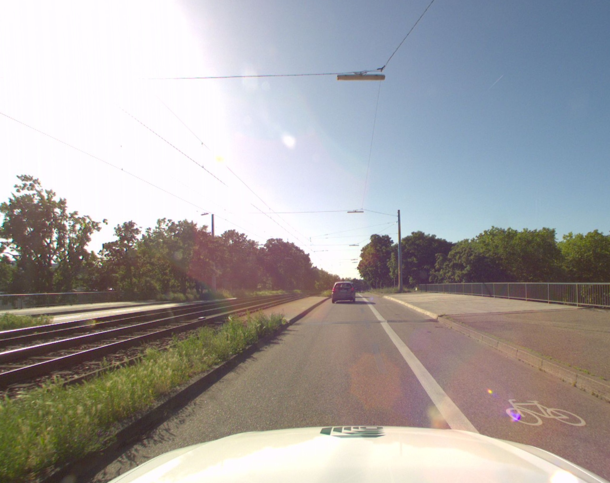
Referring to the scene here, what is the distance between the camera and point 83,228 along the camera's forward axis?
6310 cm

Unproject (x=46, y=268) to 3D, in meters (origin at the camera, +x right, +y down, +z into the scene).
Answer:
(-38.41, 4.38, 62.68)

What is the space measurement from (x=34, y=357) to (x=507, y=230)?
63.2 m

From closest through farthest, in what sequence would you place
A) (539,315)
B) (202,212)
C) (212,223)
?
(539,315) → (202,212) → (212,223)

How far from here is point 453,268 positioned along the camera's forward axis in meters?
44.3

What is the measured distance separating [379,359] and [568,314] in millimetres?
8715

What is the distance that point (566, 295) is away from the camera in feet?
50.4

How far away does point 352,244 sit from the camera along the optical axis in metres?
62.1

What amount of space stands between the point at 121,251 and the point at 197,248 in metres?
11.1

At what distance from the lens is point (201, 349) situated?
24.7ft

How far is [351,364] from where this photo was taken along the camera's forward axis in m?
6.78

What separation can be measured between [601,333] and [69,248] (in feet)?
218

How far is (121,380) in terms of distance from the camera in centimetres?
491

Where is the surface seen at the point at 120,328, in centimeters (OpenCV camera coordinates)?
(-532, 256, 1176)

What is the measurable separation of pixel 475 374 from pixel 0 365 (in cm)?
789

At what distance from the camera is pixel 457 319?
39.3ft

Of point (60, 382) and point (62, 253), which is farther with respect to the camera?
point (62, 253)

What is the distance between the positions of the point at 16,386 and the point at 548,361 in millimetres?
7768

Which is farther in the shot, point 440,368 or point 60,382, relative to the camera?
point 440,368

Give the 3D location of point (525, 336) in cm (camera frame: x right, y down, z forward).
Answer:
(512, 215, 818)

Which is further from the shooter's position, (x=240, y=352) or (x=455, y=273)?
(x=455, y=273)

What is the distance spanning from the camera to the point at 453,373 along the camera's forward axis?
5903mm

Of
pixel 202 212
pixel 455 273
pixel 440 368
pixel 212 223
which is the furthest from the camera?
pixel 212 223
